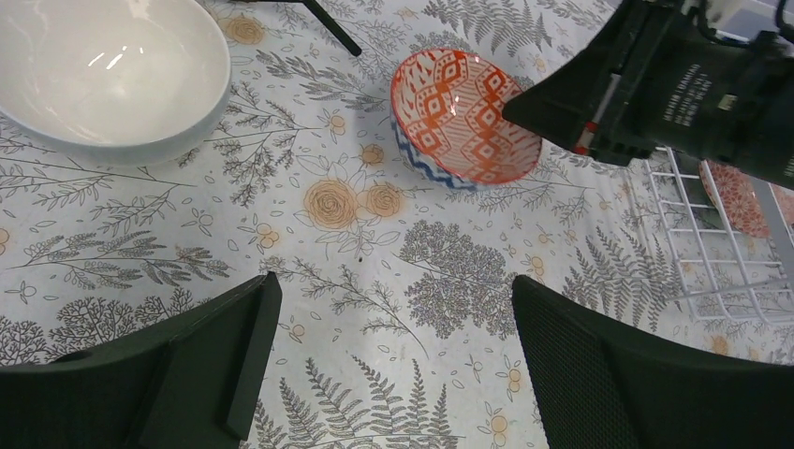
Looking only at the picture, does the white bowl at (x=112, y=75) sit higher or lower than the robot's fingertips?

Higher

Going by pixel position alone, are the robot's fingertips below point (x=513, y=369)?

No

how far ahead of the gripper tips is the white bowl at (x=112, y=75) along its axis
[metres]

Approx. 0.154 metres

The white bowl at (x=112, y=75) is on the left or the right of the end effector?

Left

